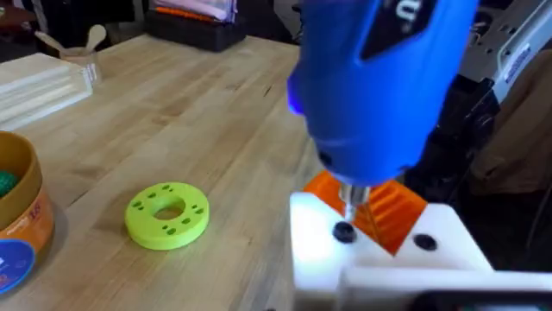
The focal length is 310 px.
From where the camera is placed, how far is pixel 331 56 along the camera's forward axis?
0.085 m

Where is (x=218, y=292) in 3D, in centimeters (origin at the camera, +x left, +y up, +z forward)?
(5.2, -12.6, 29.6)

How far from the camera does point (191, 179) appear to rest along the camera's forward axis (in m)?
0.419

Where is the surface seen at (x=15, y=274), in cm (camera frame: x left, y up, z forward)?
(22.0, -9.9, 26.8)

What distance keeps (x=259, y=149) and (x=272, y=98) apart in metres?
0.182

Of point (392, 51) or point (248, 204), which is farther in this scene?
point (248, 204)

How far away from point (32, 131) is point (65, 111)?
6.7 centimetres

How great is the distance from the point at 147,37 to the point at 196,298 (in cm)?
77.1

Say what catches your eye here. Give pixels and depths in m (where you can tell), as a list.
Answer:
- bucket (19, 217): 0.251 m
- lime-green disc (168, 214): 0.358 m
- screw (344, 232)
- holder (379, 251)

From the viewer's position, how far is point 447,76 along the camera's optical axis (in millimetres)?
88

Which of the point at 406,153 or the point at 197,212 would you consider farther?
the point at 197,212

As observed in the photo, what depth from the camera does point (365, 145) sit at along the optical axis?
0.096 m

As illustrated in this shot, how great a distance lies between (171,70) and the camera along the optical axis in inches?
27.37

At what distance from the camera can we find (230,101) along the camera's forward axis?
60.8 centimetres

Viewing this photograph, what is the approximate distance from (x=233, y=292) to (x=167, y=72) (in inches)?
21.23

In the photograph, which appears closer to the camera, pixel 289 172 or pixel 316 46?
pixel 316 46

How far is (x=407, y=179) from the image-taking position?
17.84 inches

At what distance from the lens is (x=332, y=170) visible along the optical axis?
111mm
